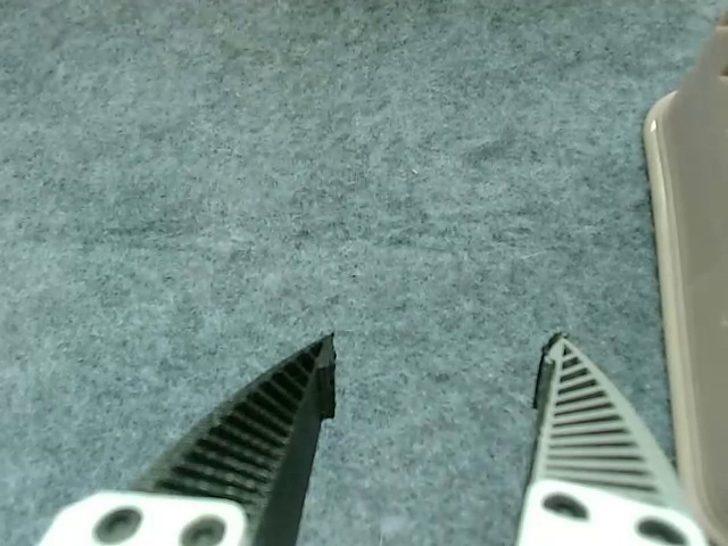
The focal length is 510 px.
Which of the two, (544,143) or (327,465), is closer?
(327,465)

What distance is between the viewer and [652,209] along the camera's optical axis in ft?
0.538

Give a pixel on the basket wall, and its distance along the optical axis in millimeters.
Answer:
(683, 286), 151 millimeters

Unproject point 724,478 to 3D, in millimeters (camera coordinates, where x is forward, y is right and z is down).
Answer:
(131, 93, 53)

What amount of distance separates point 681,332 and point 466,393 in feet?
0.209

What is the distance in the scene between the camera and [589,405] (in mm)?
99

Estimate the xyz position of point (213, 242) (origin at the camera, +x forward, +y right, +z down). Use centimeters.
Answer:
(18.5, -5.4, -1.1)

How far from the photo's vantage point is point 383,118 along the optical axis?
0.190 metres

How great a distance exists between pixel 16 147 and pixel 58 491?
140mm

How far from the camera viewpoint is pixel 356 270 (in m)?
0.173

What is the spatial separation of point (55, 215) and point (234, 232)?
75 mm

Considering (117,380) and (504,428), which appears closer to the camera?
(504,428)

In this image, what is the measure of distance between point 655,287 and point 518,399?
54mm

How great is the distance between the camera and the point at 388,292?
16.8cm

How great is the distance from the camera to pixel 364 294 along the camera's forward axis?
0.170 metres

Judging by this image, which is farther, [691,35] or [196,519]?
[691,35]

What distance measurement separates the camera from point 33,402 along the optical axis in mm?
176

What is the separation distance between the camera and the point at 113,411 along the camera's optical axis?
0.559ft
